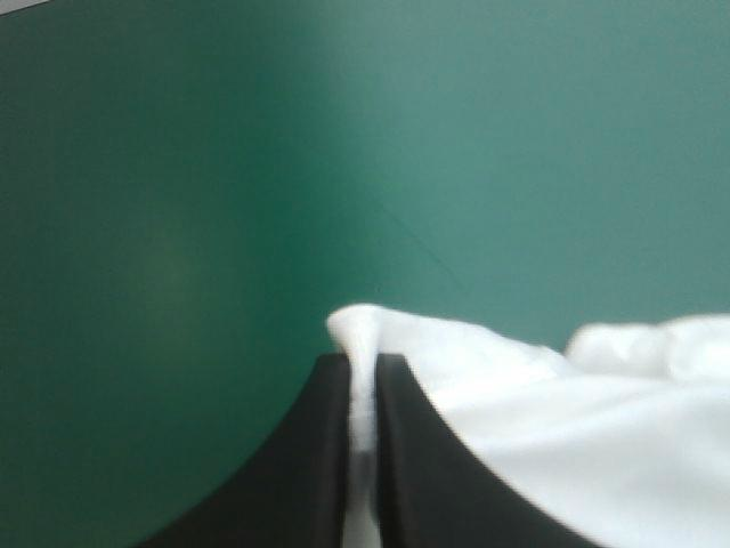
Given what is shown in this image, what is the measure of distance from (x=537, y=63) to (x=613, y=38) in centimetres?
4.9

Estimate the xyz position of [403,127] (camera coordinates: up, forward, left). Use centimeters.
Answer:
(7.4, 35.0, -2.7)

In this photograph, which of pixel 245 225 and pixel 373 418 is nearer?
pixel 373 418

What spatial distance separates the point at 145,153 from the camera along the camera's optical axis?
367 millimetres

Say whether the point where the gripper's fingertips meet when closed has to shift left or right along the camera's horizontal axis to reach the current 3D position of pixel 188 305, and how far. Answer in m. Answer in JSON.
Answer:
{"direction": "left", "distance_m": 0.097}

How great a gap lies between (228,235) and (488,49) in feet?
0.67

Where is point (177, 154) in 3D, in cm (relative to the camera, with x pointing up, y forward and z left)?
(5.9, 36.3, 11.7)

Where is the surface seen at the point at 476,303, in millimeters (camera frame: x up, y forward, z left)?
(-30, 293, -60)

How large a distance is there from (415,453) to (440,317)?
0.21 meters

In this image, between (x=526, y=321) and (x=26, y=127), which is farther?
(x=26, y=127)

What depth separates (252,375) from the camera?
0.29 meters

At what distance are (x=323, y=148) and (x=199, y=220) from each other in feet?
0.29

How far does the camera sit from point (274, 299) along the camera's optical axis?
30.8cm

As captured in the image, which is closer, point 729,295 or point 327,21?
point 729,295

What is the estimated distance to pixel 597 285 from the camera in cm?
28.8

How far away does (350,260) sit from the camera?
1.025 feet

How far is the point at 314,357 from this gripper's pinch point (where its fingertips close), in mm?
174

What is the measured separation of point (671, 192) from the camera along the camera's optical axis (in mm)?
305

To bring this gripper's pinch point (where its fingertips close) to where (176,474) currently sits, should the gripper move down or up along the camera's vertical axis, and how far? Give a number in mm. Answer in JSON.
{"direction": "down", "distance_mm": 79}

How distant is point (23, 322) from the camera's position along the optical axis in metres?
0.33

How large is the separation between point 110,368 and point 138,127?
6.41 inches

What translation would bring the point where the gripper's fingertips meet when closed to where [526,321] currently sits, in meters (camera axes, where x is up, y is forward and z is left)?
(-0.007, 0.165, -0.082)

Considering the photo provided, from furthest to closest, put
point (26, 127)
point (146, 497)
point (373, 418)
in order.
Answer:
point (26, 127) → point (146, 497) → point (373, 418)

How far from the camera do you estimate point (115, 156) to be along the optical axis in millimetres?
369

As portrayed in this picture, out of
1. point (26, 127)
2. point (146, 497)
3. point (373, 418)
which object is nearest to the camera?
point (373, 418)

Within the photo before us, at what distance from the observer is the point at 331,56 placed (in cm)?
38.6

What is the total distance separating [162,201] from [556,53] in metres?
0.26
